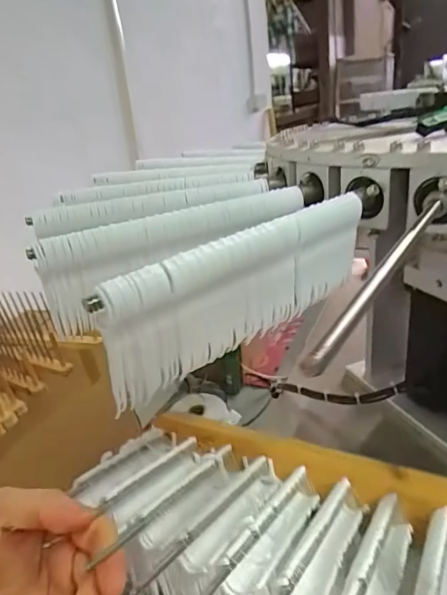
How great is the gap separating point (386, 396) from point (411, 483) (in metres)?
0.30

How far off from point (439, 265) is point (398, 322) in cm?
14.0

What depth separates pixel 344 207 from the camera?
0.32 meters

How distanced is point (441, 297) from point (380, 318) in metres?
0.13

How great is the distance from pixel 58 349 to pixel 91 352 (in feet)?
0.29

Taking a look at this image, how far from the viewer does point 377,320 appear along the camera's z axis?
0.63 metres

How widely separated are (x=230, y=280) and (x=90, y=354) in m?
0.97

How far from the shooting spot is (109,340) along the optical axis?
223 millimetres

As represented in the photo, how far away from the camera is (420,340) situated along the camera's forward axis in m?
0.54

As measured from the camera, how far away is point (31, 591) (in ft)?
0.83

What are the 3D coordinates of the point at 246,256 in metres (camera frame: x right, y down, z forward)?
(0.013, -0.023, 0.261)

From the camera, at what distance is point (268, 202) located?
375mm

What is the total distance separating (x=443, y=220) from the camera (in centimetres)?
31.3

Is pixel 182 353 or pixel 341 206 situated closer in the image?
pixel 182 353

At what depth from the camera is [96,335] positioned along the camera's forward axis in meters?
1.12

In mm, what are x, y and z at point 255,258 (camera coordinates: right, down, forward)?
(19, -23, 265)

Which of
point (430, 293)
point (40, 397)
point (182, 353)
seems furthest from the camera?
point (40, 397)

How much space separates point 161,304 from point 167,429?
6.36 inches

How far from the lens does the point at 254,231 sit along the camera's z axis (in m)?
0.27

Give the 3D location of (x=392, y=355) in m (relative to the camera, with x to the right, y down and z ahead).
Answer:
(0.239, 0.082, 0.646)

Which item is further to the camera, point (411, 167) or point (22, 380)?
point (22, 380)

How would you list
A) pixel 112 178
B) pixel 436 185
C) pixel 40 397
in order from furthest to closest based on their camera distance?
pixel 40 397 → pixel 112 178 → pixel 436 185

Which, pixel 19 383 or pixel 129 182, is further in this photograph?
pixel 19 383
